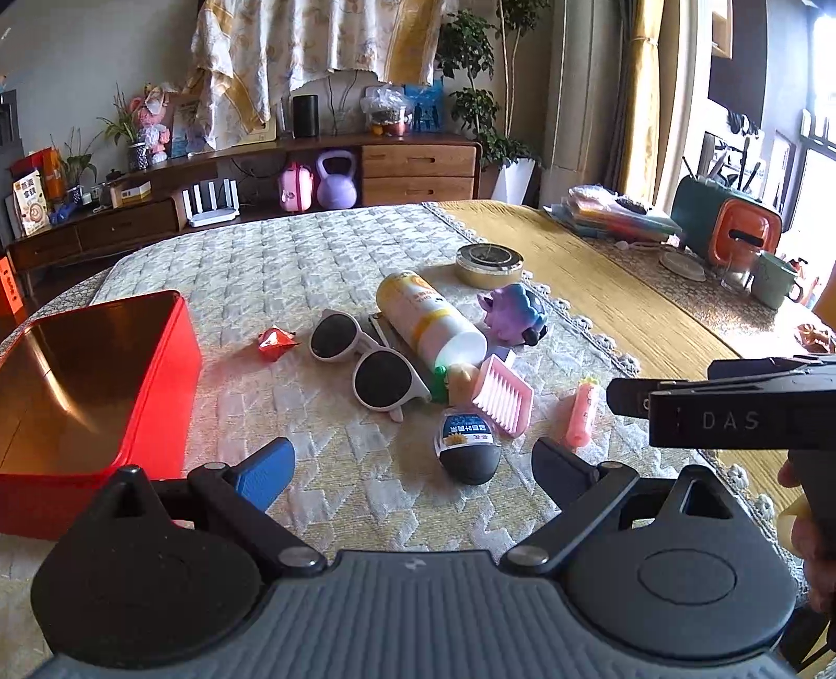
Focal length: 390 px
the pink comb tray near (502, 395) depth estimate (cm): 25.5
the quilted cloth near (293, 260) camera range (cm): 45.2
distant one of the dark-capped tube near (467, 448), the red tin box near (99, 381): red tin box
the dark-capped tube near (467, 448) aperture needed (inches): 1.6
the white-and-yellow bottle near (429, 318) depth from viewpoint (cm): 27.6
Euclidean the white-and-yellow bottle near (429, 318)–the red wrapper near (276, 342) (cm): 11.6
